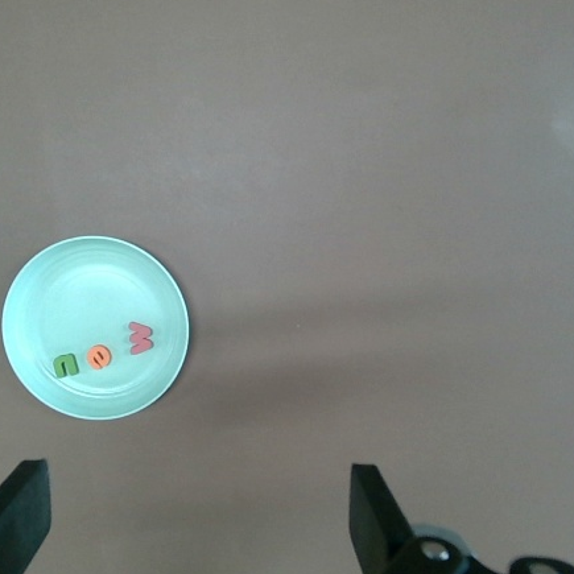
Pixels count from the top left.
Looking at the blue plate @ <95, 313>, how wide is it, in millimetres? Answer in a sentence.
I'd say 198 mm.
